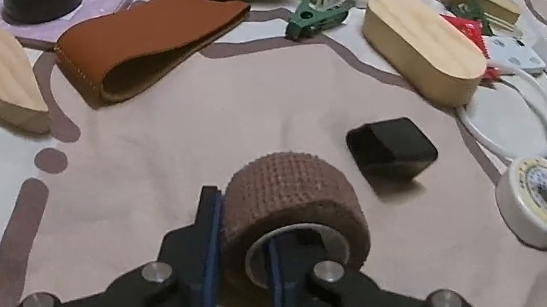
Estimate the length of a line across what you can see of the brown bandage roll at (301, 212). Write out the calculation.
Physical size ≈ 3.6 cm
Endpoints: (222, 226), (358, 203)
Size in pixels = √((358 - 222)² + (226 - 203)²) = 138 px
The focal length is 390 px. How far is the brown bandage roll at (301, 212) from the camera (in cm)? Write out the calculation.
Distance from the camera = focal length × physical size / size in pixels = 390 × 3.6 / 138 = 10.2 cm
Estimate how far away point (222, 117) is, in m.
0.156
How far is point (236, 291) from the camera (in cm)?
10.8
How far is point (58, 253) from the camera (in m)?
0.106
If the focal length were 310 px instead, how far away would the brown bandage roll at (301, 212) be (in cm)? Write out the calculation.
Distance from the camera = focal length × physical size / size in pixels = 310 × 3.6 / 138 = 8.1 cm
